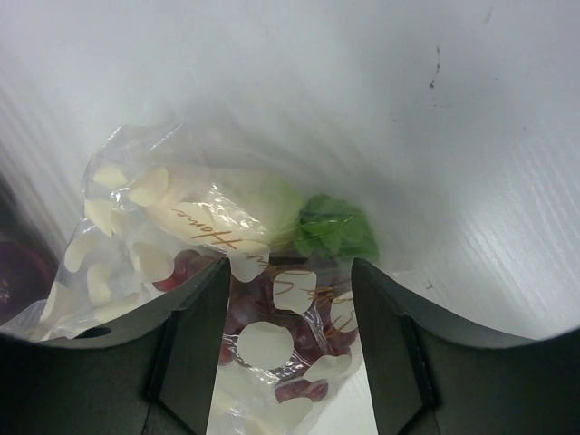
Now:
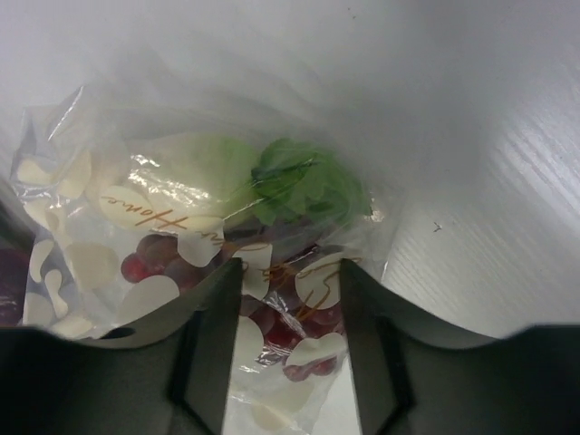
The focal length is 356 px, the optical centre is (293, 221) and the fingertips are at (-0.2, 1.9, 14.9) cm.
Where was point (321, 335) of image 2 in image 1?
[338, 355]
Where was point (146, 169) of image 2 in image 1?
[215, 194]
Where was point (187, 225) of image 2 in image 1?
[237, 246]
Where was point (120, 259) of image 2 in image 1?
[173, 263]
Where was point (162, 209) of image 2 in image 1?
[222, 229]
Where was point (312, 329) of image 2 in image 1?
[332, 348]
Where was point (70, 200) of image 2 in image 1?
[138, 206]
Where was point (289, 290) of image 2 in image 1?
[326, 310]
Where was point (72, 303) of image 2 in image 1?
[116, 293]
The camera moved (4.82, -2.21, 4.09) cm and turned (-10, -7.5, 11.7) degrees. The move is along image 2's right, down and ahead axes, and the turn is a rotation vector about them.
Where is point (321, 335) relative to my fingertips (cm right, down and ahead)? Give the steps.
In image 1: (338, 355)
Lens distortion: small
Without the rotation = (338, 355) rotated by (10, 7.5, -11.7) degrees = (403, 275)
Disparity in x = 403 − 321 = 82 px
Pixels from centre = 403 − 293 = 110 px
Depth = (focal length × move right − pixels from centre × move ahead) ÷ disparity = (356 × 4.82 − 110 × 4.09) ÷ 82 = (1715.92 − 449.9) ÷ 82 = 1266.02 ÷ 82 = 15.4 cm
Right of the camera = (x − centre x) × depth ÷ focal length = (321 − 293) × 15.4 ÷ 356 = 1.2 cm
Down from the camera = (y − centre y) × depth ÷ focal length = (335 − 221) × 15.4 ÷ 356 = 4.9 cm
Offset = (right, down, depth) − fingertips = (1.2, 4.9, 15.4) − (-0.2, 1.9, 14.9) = (1.4, 3.0, 0.5) cm
Between the fingers? no
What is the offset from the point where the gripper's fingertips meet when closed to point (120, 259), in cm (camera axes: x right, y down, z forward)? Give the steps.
In image 1: (173, 263)
Lens distortion: small
Without the rotation = (173, 263) rotated by (10, 7.5, -11.7) degrees = (228, 218)
Disparity in x = 228 − 120 = 108 px
Pixels from centre = 228 − 293 = -65 px
Depth = (focal length × move right − pixels from centre × move ahead) ÷ disparity = (356 × 4.82 − (-65) × 4.09) ÷ 108 = (1715.92 − (-265.85)) ÷ 108 = 1981.77 ÷ 108 = 18.3 cm
Right of the camera ≈ -9.1 cm
Down from the camera ≈ 2.0 cm
Offset = (right, down, depth) − fingertips = (-9.1, 2.0, 18.3) − (-0.2, 1.9, 14.9) = (-8.9, 0.1, 3.4) cm
Between the fingers? no
